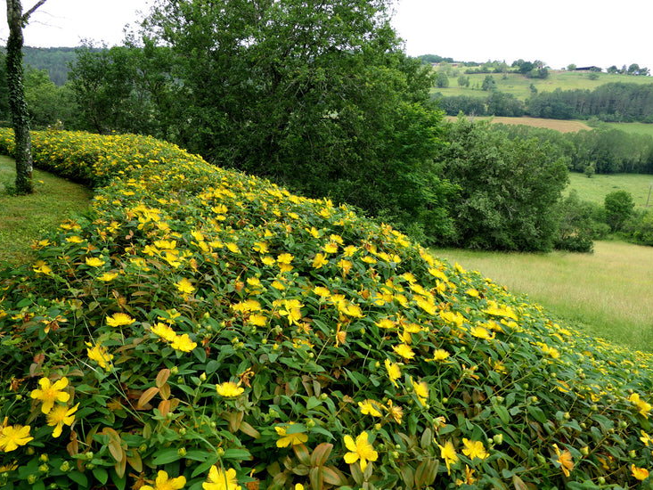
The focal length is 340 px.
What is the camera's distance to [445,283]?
7.22 ft

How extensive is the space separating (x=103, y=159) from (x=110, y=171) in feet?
2.46

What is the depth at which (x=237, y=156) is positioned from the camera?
11995 mm

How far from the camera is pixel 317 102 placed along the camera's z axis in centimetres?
1138

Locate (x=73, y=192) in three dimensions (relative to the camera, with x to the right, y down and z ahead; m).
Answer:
(-4.71, -0.97, 6.09)

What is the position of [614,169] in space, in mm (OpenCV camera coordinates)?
(44138, -11599, 54344)

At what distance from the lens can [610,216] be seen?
3803 centimetres

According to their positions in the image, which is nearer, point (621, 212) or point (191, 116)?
point (191, 116)

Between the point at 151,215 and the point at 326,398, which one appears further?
the point at 151,215

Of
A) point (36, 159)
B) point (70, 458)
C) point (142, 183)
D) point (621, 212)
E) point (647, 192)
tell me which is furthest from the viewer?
point (647, 192)

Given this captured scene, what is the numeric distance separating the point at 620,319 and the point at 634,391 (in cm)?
707

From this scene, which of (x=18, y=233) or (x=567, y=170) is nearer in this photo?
(x=18, y=233)

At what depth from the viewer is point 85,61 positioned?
624 inches

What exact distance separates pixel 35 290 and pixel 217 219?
3.84ft

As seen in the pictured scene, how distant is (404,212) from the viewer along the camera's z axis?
1408cm

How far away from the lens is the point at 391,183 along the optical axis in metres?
14.1

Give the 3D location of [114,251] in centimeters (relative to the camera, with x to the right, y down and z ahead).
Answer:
(-132, 4, 205)

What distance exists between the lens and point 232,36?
446 inches

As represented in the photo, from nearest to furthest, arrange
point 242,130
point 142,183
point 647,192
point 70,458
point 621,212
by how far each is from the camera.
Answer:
point 70,458 < point 142,183 < point 242,130 < point 621,212 < point 647,192

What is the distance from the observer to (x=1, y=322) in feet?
4.79

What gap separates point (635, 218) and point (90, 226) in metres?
48.9

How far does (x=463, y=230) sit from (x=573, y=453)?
21005 millimetres

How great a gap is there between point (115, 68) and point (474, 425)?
808 inches
